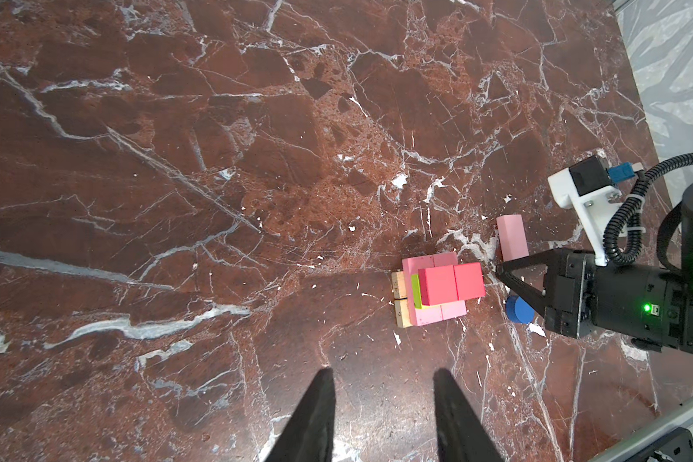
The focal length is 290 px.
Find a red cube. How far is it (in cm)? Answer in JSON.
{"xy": [469, 271], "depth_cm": 27.3}
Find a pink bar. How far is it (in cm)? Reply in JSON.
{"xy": [510, 222], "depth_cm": 36.4}
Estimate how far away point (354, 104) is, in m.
0.330
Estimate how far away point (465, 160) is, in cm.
37.7
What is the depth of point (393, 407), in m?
0.280
